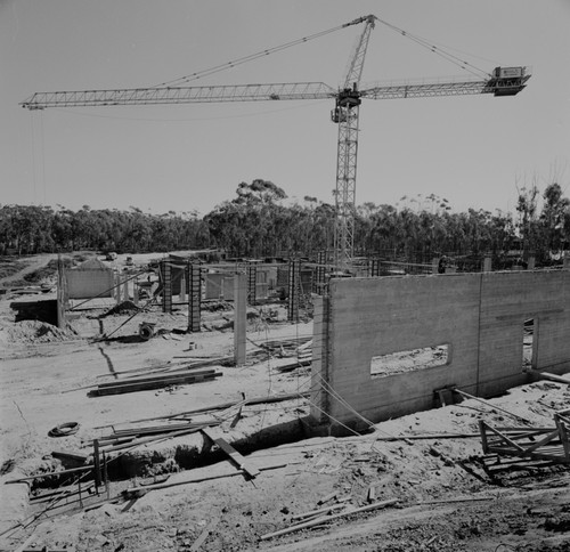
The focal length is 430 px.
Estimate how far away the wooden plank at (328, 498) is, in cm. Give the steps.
Opposite edges: (317, 504), (337, 493)
Real span ~ 41.0 cm
Span in the image = sqrt((337 - 317)**2 + (504 - 493)**2) = 23 px
Depth = focal length * real span / span in the image = 430 * 41.0 / 23 = 766.5 cm
